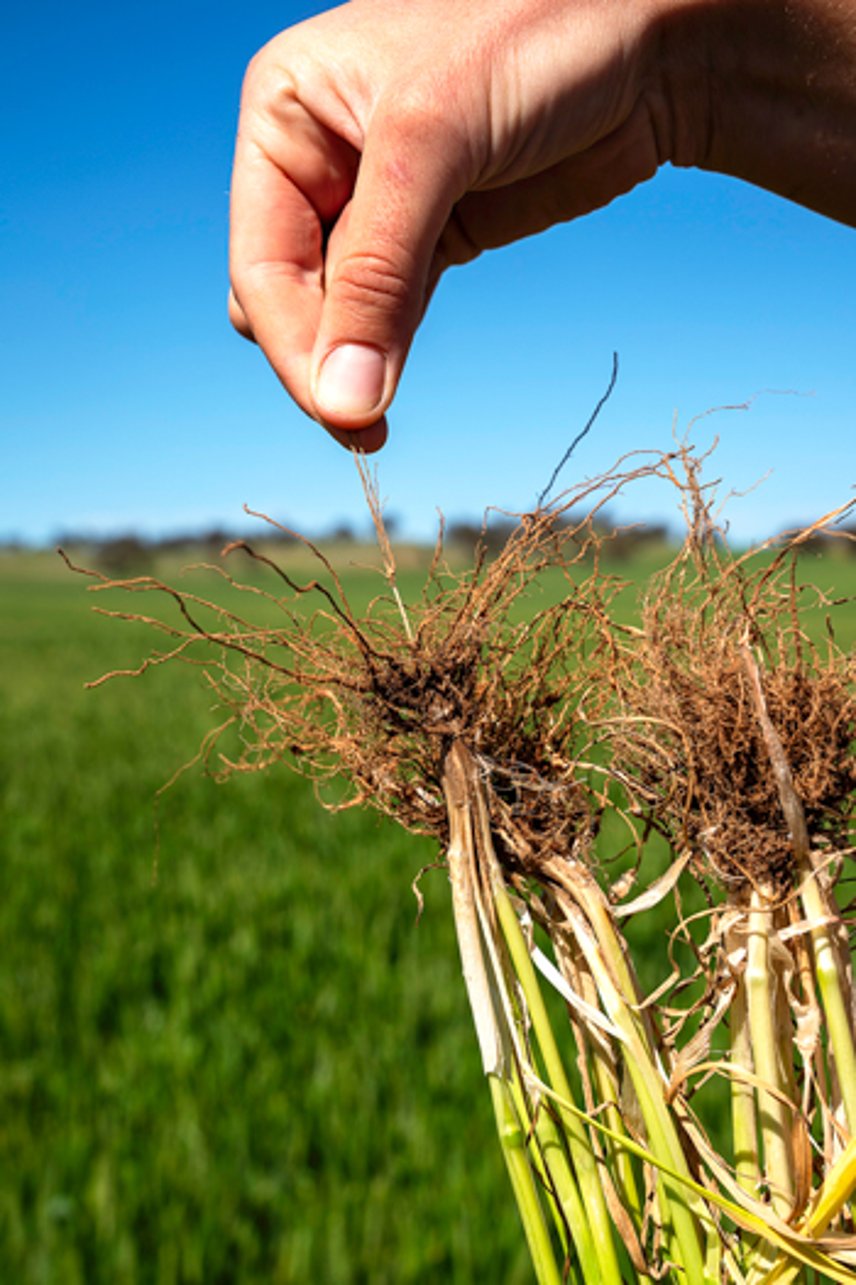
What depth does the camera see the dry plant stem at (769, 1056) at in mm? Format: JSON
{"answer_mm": 218}
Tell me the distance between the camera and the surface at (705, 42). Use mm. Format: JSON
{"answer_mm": 279}
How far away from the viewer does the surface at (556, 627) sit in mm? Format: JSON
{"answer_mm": 287}
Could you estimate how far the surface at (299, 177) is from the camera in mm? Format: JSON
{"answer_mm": 286}
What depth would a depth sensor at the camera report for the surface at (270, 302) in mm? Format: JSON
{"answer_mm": 278}
